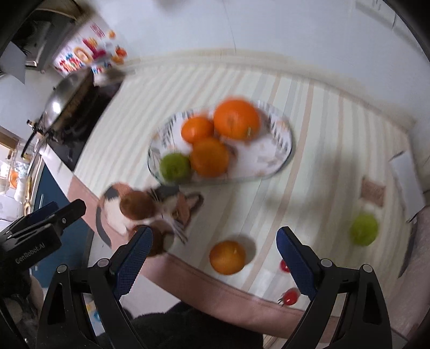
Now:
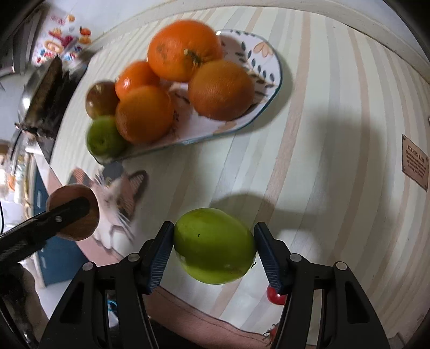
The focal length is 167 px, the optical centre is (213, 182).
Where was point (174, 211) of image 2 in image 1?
[222, 221]
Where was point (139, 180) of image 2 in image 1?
[195, 199]
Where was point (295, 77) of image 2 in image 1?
[298, 143]
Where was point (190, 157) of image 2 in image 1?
[235, 188]
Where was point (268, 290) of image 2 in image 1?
[280, 264]
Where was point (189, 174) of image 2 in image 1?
[233, 198]
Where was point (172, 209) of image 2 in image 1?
[221, 219]
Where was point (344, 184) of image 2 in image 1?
[320, 206]
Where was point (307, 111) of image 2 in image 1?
[302, 166]
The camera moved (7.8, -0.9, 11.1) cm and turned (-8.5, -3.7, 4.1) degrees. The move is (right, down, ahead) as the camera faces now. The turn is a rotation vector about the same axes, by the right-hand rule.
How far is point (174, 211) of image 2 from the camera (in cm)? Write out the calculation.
Match in image 1: (222, 221)
Lens distortion: small
With the camera's turn undone = (222, 221) rotated by (8.5, 3.7, -4.1) degrees = (234, 195)
Shift in x = 234 - 174 = 60 px
Pixels from centre = 234 - 213 = 21 px
Depth = (focal length × move right - pixels from centre × move ahead) / shift = (167 × 7.8 - 21 × 11.1) / 60 = (1302.6 - 233.1) / 60 = 1069.5 / 60 = 17.8 cm
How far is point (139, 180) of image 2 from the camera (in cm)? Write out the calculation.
Match in image 1: (195, 199)
Lens distortion: too large to triangulate
Depth ≈ 19.1 cm
